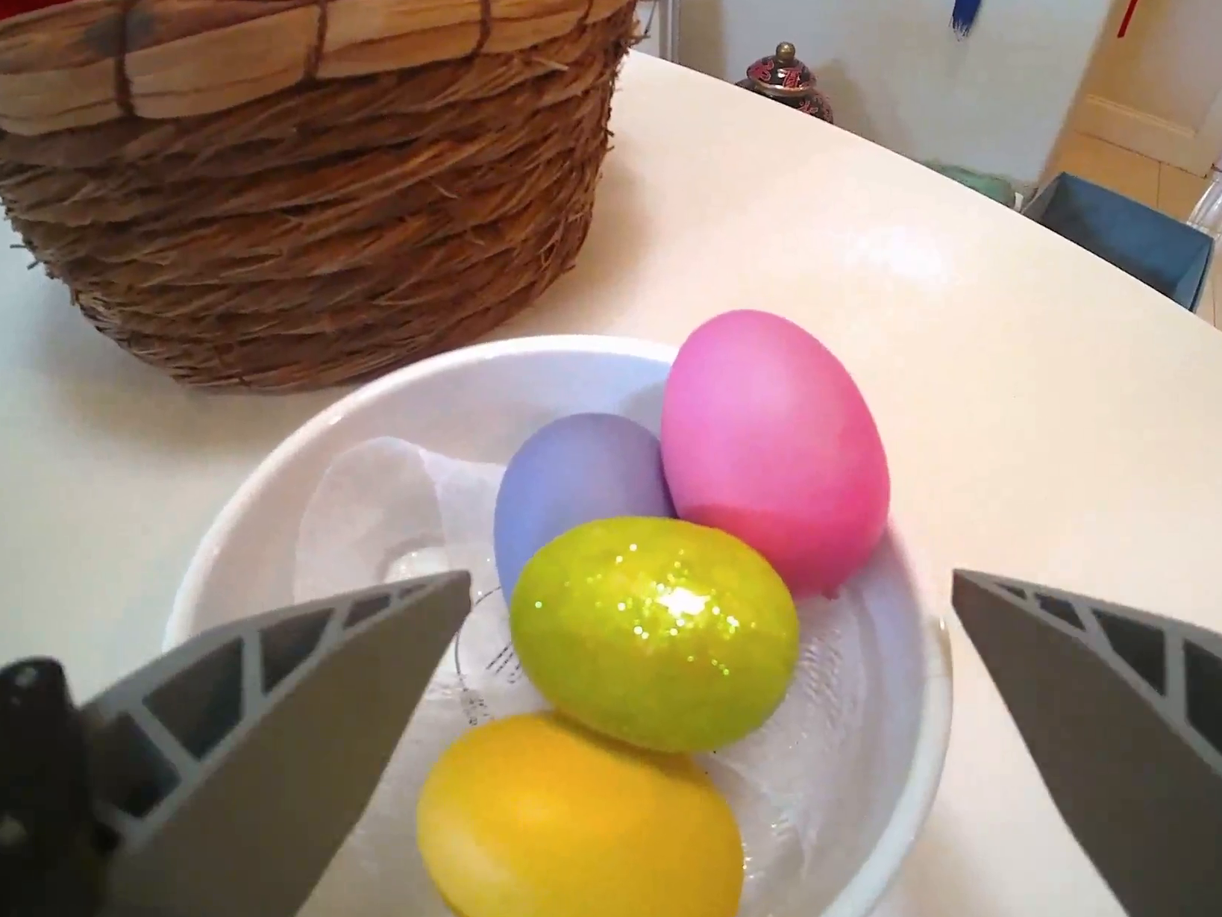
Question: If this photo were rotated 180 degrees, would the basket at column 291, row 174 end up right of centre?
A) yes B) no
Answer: A)

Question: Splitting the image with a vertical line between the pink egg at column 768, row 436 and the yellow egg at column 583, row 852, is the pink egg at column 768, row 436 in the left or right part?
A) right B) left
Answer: A)

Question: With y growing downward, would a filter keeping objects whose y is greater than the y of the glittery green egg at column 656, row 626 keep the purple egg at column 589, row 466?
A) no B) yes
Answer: A)

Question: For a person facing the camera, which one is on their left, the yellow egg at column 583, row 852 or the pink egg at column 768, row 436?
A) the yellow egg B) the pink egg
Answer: B)

